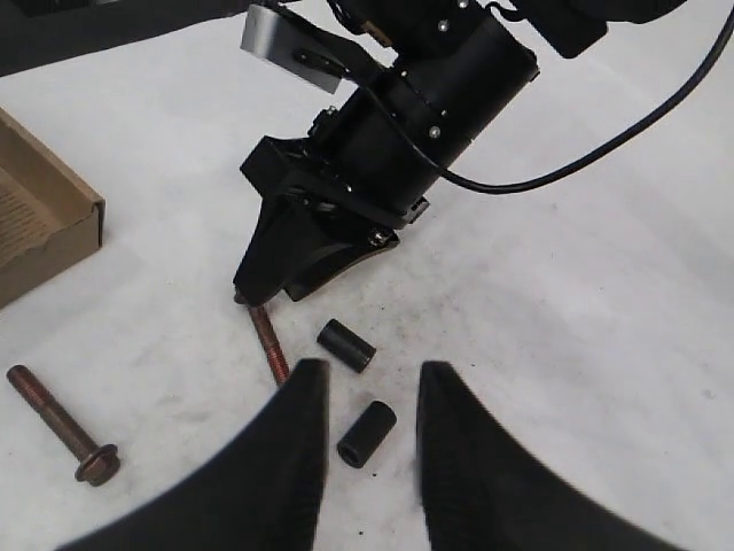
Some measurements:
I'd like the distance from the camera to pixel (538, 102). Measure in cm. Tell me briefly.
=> 60.9 cm or so.
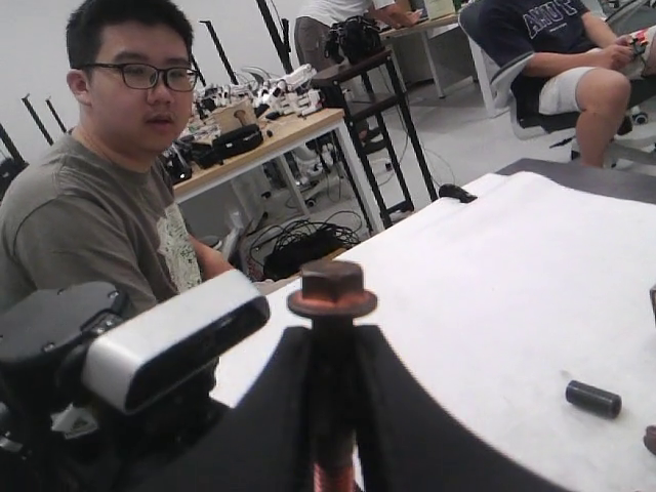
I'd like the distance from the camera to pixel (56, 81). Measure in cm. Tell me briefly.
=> 326.0 cm or so.
